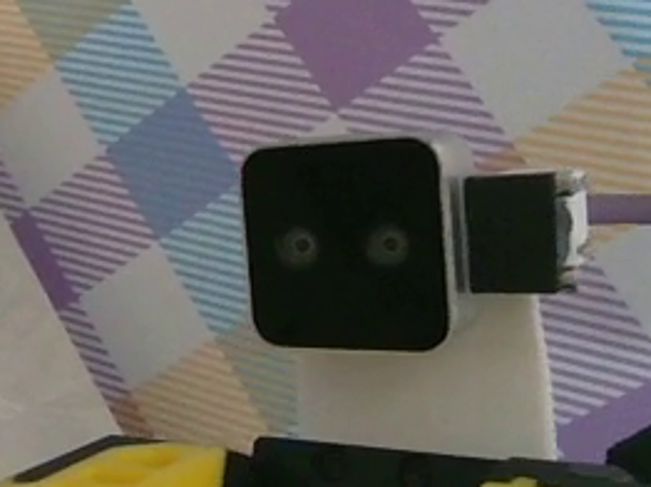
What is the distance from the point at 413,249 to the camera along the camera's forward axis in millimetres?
186

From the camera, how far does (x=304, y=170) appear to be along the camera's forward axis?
192 millimetres

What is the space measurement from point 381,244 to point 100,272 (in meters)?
0.63

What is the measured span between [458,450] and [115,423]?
563 mm

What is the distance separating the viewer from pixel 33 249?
80.6 centimetres

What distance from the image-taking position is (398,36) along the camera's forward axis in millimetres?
709

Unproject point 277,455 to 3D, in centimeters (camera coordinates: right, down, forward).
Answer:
(-1.0, 4.1, 19.1)

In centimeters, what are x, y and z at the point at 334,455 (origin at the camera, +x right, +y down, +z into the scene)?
(0.1, 4.0, 18.7)

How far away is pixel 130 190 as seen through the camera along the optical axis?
777mm

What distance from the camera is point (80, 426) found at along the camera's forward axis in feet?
2.22

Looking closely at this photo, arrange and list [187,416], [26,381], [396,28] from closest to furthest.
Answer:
1. [26,381]
2. [396,28]
3. [187,416]

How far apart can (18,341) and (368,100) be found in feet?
1.00

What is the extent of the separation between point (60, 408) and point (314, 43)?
32.2 cm

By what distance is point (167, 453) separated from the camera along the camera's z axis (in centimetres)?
17.2

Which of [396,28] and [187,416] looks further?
[187,416]

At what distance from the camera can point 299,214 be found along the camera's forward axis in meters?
0.19

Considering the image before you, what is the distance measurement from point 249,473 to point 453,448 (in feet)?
0.13

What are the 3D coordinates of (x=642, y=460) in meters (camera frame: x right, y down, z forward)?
(0.075, 0.052, 0.255)

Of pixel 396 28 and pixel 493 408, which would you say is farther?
pixel 396 28

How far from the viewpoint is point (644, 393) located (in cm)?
67.7

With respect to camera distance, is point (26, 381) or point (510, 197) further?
point (26, 381)

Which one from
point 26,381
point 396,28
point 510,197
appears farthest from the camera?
point 396,28
